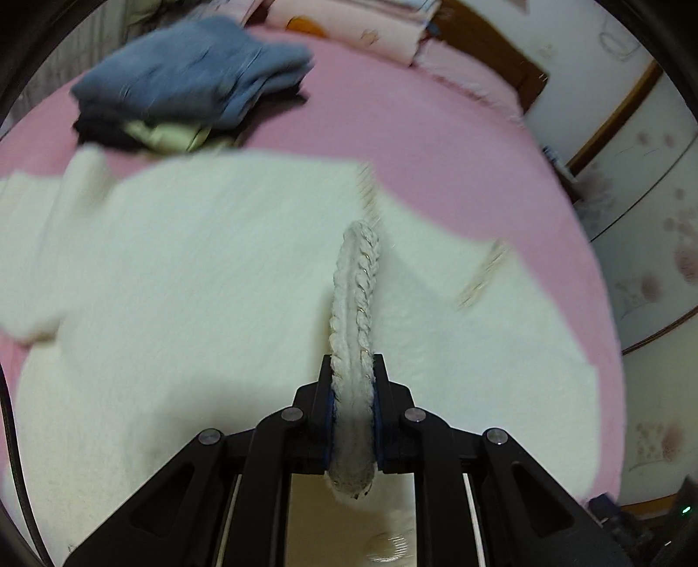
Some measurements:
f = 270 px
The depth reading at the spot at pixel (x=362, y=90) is 45.6 centimeters.
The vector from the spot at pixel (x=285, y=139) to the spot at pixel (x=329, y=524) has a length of 36.3 centimeters.
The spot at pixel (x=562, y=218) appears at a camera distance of 52.4 centimeters.
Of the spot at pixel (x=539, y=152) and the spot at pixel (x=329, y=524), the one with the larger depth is the spot at pixel (x=539, y=152).
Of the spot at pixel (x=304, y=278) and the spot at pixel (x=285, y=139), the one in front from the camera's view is the spot at pixel (x=304, y=278).
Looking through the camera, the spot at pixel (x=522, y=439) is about 17.5 centimeters away.
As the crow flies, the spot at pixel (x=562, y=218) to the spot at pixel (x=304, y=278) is 71.8 centimeters.
